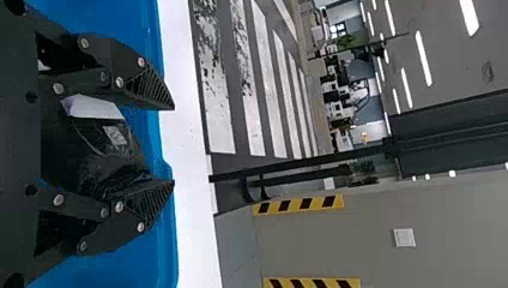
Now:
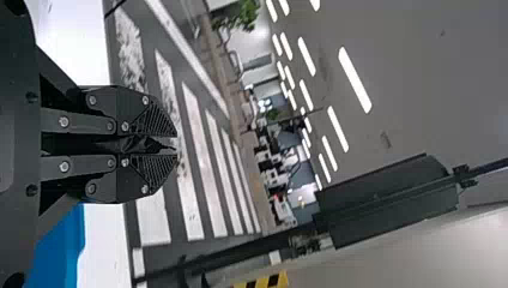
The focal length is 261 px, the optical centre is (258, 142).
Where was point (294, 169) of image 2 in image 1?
[361, 104]
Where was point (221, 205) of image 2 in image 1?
[282, 129]
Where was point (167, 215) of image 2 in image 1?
[232, 129]
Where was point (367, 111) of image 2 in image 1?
[471, 33]
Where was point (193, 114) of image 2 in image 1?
[261, 33]
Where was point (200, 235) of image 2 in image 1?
[262, 153]
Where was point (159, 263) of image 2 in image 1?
[225, 169]
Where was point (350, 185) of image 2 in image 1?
[435, 111]
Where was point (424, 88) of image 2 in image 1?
out of view
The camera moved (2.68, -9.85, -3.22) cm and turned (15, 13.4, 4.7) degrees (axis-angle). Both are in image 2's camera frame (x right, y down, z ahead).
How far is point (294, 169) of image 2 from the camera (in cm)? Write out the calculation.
Match in image 1: (361, 104)
Lens distortion: small
Without the rotation = (361, 104) rotated by (-15, -13.4, -4.7) degrees = (294, 168)
Shift in y = 168 − 169 = -1 px, too small to triangulate
Estimated depth ≈ 1057.3 cm
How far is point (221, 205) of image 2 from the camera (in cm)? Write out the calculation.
Match in image 1: (282, 129)
Lens distortion: small
Without the rotation = (282, 129) rotated by (-15, -13.4, -4.7) degrees = (222, 199)
Shift in y = 199 − 205 = -6 px, too small to triangulate
Estimated depth ≈ 369.3 cm
